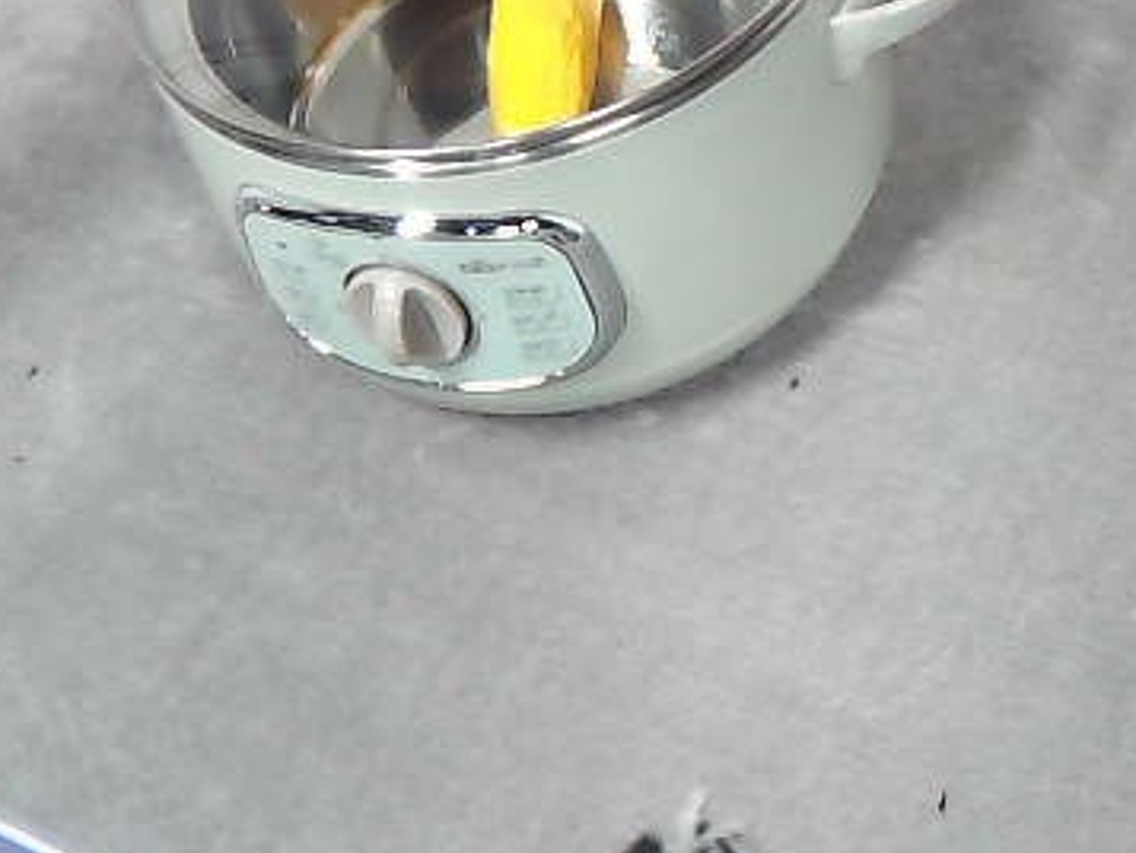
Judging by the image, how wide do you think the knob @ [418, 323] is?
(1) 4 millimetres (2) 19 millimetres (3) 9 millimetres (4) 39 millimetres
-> (4)
